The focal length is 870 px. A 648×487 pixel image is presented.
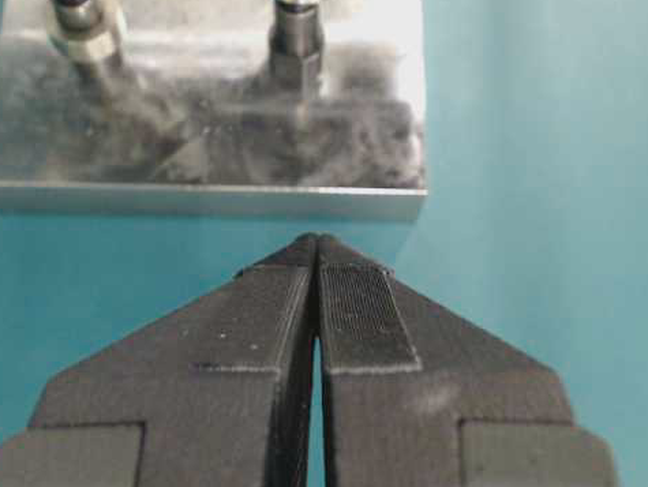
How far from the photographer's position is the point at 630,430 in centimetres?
28.2

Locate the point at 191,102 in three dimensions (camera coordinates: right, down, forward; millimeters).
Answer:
(-45, -48, 297)

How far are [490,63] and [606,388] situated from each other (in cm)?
12.9

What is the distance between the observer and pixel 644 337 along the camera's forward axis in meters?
0.294

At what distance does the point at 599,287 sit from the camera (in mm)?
300

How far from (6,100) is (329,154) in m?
0.112

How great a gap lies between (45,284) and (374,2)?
0.153m

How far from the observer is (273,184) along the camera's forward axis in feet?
0.938

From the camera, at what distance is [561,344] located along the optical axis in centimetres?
29.2

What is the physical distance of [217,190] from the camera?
0.940 ft

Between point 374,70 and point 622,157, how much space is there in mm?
98

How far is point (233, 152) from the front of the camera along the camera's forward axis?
291 millimetres

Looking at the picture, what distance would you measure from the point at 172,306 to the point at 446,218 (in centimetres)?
10.0

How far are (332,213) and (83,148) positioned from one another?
0.283 feet

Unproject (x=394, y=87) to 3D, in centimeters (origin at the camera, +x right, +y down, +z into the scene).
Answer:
(2.5, -5.4, 30.1)

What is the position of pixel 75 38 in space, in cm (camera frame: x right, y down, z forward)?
(-8.0, -6.6, 27.9)

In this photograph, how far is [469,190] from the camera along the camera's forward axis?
1.024 ft

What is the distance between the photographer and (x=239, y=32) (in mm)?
308
